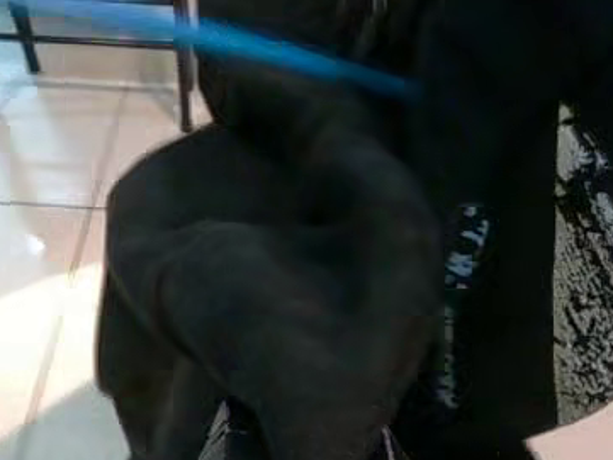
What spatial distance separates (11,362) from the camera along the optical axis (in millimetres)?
919

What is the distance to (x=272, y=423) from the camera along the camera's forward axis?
0.244ft

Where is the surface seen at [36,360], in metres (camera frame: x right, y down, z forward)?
(-0.377, 0.182, 0.924)

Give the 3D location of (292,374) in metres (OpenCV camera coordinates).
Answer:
(-0.002, 0.016, 0.076)

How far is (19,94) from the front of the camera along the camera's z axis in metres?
1.259

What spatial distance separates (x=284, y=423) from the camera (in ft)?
0.242

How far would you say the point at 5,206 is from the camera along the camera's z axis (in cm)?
108.7

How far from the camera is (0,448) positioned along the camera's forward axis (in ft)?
2.773

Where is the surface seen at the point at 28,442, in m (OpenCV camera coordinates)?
(-0.364, 0.277, 0.856)

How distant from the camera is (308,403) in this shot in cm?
7.5

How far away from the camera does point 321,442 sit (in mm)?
72

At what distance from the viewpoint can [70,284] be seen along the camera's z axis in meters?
1.005
